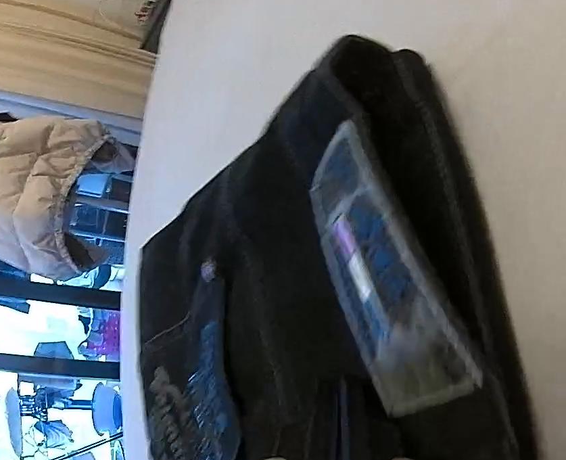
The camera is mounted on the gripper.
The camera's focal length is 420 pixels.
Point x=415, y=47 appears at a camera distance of 15 cm.
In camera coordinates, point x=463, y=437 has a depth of 8 cm.
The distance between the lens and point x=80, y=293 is 134 cm.
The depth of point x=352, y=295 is 12 cm.
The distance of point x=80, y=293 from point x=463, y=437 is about 149 cm.
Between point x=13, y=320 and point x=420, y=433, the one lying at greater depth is point x=13, y=320.
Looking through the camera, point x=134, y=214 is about 55 cm away.
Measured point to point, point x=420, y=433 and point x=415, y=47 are 14 cm apart.
